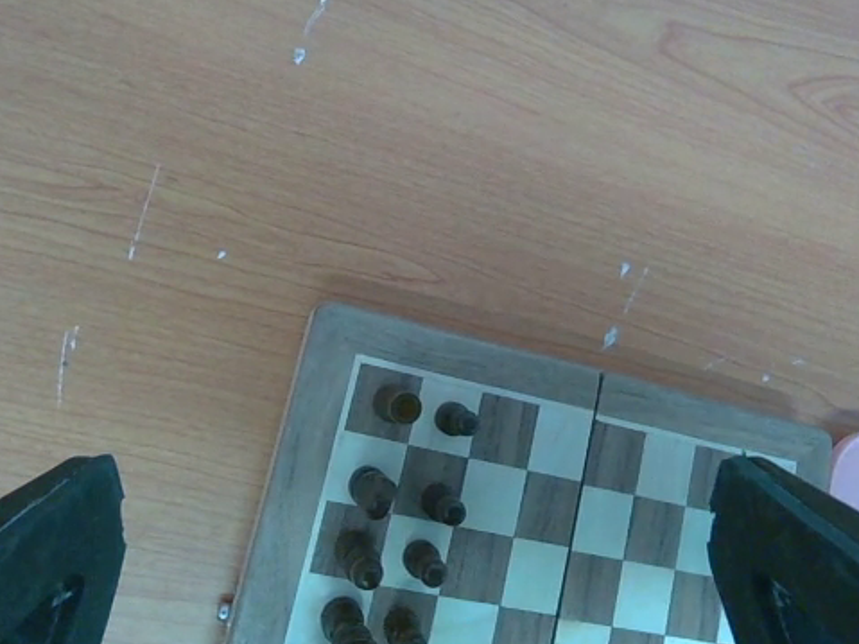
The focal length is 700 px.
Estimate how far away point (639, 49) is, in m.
0.403
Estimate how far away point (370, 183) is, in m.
0.353
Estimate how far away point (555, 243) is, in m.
0.374
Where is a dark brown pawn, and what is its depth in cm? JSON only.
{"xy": [357, 556], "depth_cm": 29.2}
